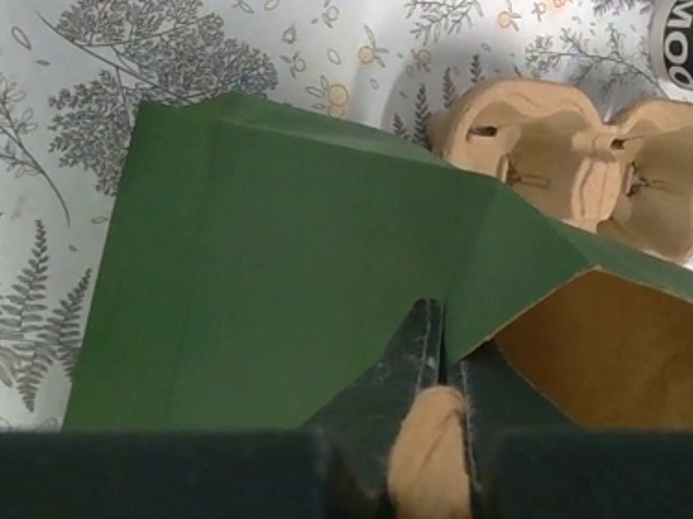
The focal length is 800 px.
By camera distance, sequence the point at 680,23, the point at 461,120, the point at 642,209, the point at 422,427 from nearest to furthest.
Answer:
1. the point at 422,427
2. the point at 461,120
3. the point at 680,23
4. the point at 642,209

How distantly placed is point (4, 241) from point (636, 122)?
12.33 inches

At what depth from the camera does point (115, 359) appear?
0.318 meters

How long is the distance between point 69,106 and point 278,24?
9.3 cm

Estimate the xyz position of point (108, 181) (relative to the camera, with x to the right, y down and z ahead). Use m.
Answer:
(-0.094, -0.032, 0.333)

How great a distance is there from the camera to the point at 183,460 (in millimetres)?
35

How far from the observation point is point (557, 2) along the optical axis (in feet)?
1.399

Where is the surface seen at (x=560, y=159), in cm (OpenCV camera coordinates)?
(11.4, -5.3, 40.9)

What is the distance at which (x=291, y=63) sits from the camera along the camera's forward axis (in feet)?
1.174

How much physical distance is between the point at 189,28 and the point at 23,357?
0.480 feet

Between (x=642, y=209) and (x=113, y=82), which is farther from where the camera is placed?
(x=642, y=209)

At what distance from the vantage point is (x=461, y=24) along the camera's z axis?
1.304ft

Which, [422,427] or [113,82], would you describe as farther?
[113,82]

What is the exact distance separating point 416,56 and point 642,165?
0.183 meters

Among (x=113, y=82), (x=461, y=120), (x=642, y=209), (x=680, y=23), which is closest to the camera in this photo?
(x=113, y=82)

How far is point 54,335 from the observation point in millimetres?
340

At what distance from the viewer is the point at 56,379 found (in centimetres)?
34.5

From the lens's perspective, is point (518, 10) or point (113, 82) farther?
point (518, 10)

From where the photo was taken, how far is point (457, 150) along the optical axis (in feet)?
1.162

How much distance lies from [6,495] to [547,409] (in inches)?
2.53

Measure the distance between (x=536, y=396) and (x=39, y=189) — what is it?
0.271 metres

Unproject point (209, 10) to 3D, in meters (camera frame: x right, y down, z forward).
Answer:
(-0.056, -0.104, 0.333)

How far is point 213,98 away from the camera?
0.339m
